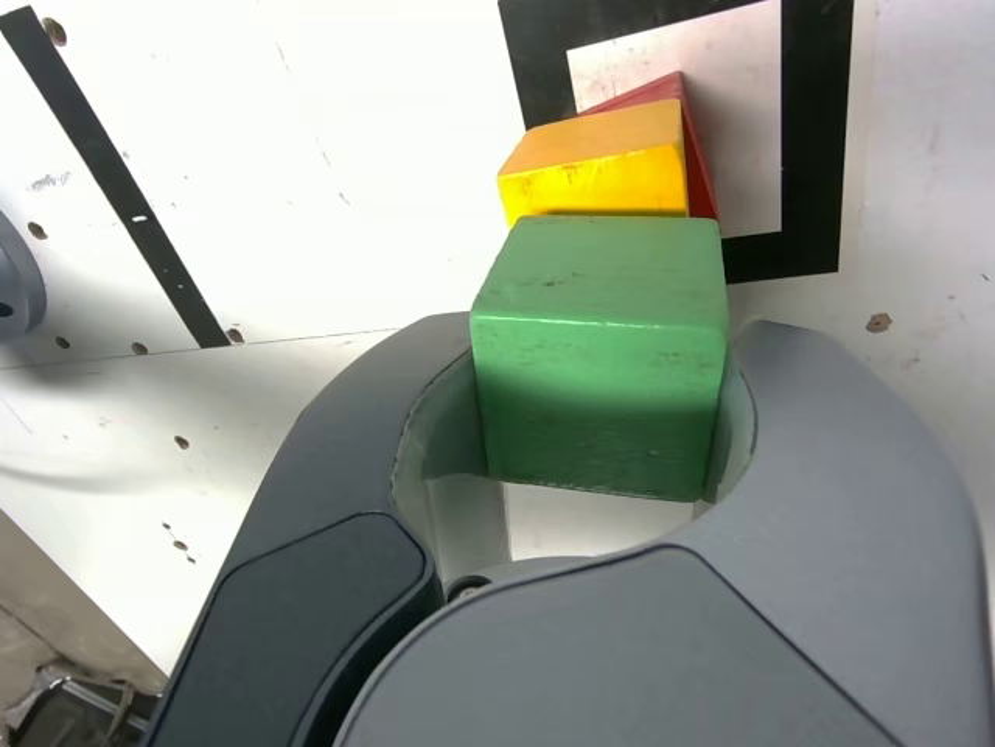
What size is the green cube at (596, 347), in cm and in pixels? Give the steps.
Actual size ≈ 5.4 cm
Edges: (583, 489), (610, 216)
Apparent size = √((610 − 583)² + (489 − 216)²) = 274 px
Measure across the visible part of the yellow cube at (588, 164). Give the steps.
Actual size ≈ 3.9 cm
Edges: (501, 171), (682, 157)
Apparent size = √((682 − 501)² + (171 − 157)²) = 182 px
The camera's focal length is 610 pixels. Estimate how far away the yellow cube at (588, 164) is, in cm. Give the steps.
Distance = focal length × actual size / apparent size = 610 × 3.9 / 182 = 13.1 cm
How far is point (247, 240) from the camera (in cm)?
25.9
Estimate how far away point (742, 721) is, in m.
0.048
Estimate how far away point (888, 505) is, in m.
0.065
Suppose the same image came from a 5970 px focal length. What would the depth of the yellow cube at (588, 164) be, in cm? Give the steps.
Distance = focal length × actual size / apparent size = 5970 × 3.9 / 182 = 127.9 cm
